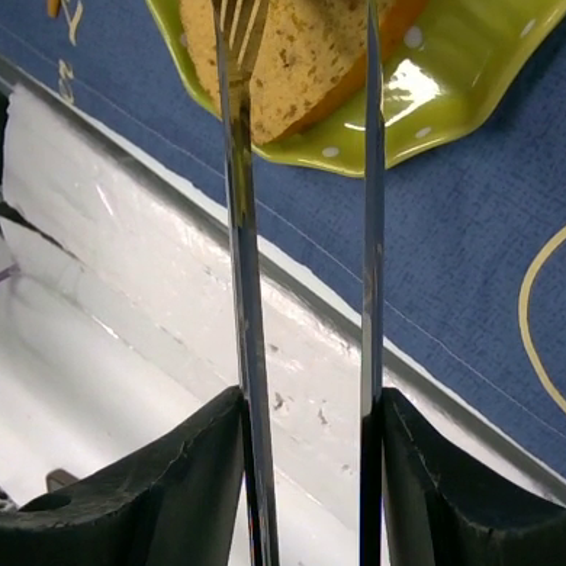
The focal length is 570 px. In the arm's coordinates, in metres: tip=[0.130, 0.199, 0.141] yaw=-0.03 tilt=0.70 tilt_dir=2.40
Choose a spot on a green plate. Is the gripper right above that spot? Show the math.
Green plate: pixel (457, 61)
Spot straight below the gripper: (481, 263)
Gap right in the image ≈ -0.014 m
Gap up in the image ≈ 0.079 m
Image right, in the arm's axes = (cos(yaw), sin(yaw)) = (cos(-0.03), sin(-0.03)) = (1.000, -0.030)
Image up, in the arm's axes = (-sin(yaw), cos(yaw)) = (0.030, 1.000)
Move = gap right × image right + gap up × image up = -0.014 × (1.000, -0.030) + 0.079 × (0.030, 1.000) = (-0.012, 0.079) m
Target = tip + move = (0.130, 0.199) + (-0.012, 0.079) = (0.118, 0.278) m
Length of the move = √((-0.012)² + 0.079²) = 0.080 m
Lined up (within 0.02 m)? 0.080 ≥ 0.02, so no
